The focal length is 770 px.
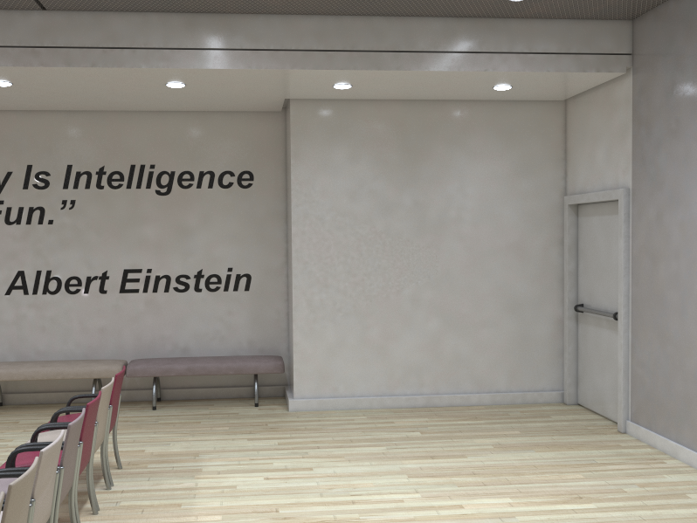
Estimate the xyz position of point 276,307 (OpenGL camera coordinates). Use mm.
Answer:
(-892, -572, -9543)

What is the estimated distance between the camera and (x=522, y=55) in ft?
24.3

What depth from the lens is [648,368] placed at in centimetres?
732

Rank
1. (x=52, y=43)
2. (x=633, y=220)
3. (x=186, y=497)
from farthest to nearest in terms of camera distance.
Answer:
(x=633, y=220)
(x=52, y=43)
(x=186, y=497)

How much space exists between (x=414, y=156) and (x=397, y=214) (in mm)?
682

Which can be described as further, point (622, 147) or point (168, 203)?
point (168, 203)

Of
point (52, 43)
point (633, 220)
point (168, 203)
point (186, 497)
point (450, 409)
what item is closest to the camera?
point (186, 497)

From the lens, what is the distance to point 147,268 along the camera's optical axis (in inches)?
367

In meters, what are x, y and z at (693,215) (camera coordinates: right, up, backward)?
(2.87, 0.39, -6.58)

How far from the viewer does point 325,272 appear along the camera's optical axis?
876 cm

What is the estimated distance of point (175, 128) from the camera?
9.32m

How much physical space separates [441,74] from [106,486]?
187 inches

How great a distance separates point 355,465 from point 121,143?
16.3ft

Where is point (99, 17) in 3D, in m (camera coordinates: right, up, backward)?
(-2.23, 2.18, -6.88)

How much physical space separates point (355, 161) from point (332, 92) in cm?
89

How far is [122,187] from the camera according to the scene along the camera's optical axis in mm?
9254

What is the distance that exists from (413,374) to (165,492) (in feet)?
12.3

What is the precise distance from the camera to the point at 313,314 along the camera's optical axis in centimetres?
875

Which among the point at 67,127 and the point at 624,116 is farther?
the point at 67,127

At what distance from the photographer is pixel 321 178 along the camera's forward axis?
28.6 feet

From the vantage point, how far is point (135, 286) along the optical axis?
9.31 m

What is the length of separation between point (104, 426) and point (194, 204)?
162 inches

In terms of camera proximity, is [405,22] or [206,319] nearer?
[405,22]
